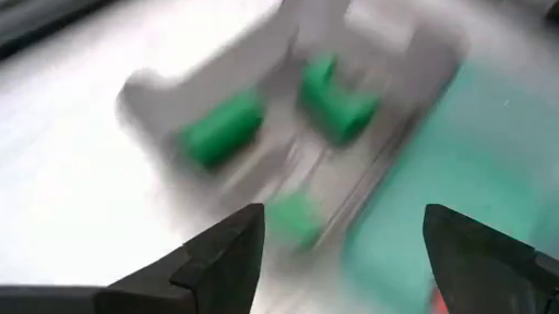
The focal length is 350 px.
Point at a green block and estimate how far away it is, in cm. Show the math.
Location: (213, 139)
Edges: (188, 154), (262, 105)
Apparent size = sqrt((262 - 188)^2 + (154 - 105)^2) = 89 px
Physical size: about 6.3 cm
Depth = focal length * physical size / apparent size = 350 * 6.3 / 89 = 24.8 cm
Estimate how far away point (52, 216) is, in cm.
22.5
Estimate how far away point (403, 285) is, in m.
0.238
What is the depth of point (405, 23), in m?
0.381
